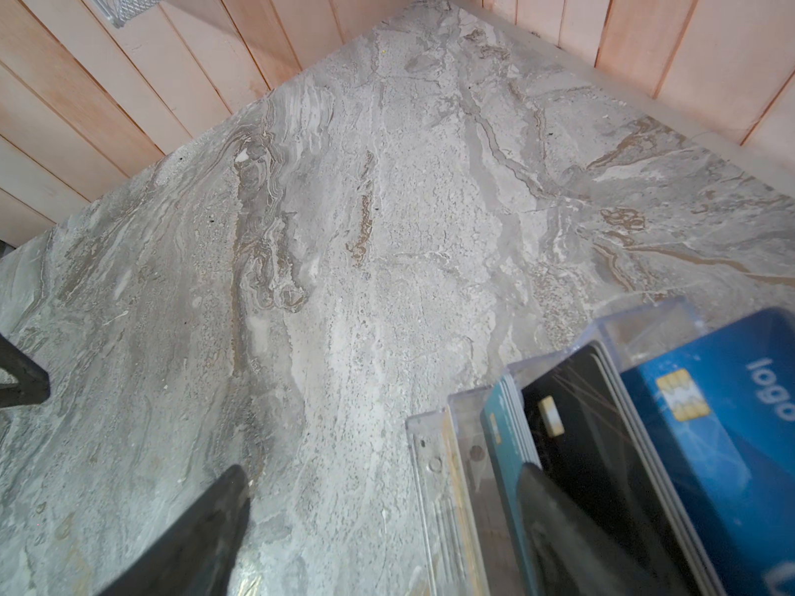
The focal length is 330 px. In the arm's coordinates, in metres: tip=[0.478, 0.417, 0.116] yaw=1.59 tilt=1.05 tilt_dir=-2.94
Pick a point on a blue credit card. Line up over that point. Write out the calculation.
Blue credit card: pixel (758, 418)
Going straight down, the gripper lands at: (431, 496)
Error right in the image: about 0.088 m
Error up in the image: about 0.008 m
Image right, in the arm's axes = (cos(yaw), sin(yaw)) = (cos(1.59), sin(1.59)) = (-0.019, 1.000)
Image up, in the arm's axes = (-sin(yaw), cos(yaw)) = (-1.000, -0.019)
Move = error right * image right + error up * image up = 0.088 * (-0.019, 1.000) + 0.008 * (-1.000, -0.019) = (-0.010, 0.088) m
New position = tip + move = (0.478, 0.417) + (-0.010, 0.088) = (0.468, 0.505) m
Length of the move = sqrt((-0.010)^2 + 0.088^2) = 0.089 m
Lined up before moving (within 0.02 m)? 0.089 >= 0.02, so no
